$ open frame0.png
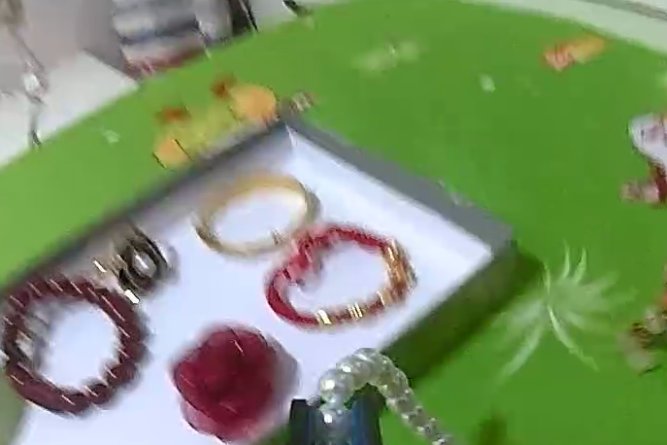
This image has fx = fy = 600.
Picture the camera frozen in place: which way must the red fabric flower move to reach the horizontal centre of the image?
right
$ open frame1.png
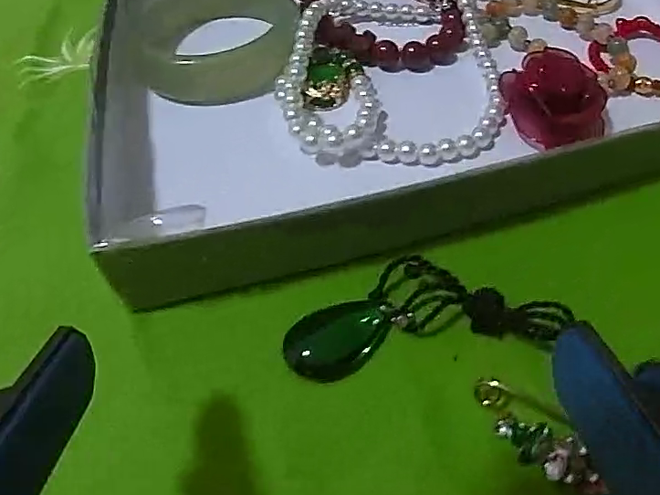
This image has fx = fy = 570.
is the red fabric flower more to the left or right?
right
